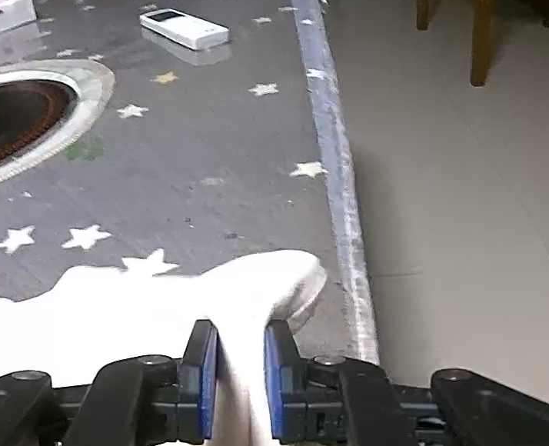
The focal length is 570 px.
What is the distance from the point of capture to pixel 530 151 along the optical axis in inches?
66.05

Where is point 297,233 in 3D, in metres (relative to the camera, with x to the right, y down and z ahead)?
(0.013, 0.006, 0.318)

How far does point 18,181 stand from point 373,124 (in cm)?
160.5

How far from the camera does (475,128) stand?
1815 mm

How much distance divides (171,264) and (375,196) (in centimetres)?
129.0

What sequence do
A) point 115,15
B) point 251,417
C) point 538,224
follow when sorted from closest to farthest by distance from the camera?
point 251,417 → point 115,15 → point 538,224

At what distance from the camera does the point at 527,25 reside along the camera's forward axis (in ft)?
8.753

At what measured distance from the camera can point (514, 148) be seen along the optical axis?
66.91 inches

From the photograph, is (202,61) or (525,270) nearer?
(202,61)

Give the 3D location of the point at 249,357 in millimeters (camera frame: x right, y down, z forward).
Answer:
(-6, 36, 151)

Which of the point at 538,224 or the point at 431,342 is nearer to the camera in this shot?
the point at 431,342

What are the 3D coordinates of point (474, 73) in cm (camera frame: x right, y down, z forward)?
(78.2, -57.1, 207.8)

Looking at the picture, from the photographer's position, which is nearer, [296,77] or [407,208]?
[296,77]

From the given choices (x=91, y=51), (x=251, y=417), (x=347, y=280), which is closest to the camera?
(x=251, y=417)

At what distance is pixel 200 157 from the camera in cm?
39.5

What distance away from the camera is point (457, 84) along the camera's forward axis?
2.107m

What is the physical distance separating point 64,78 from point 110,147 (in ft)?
0.674

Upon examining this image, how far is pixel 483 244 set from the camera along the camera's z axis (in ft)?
4.396

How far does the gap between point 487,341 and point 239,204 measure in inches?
36.01

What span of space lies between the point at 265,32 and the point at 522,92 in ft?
5.654

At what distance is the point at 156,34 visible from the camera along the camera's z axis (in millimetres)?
653

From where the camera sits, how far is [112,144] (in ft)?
1.392

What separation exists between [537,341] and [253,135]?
91.9 centimetres
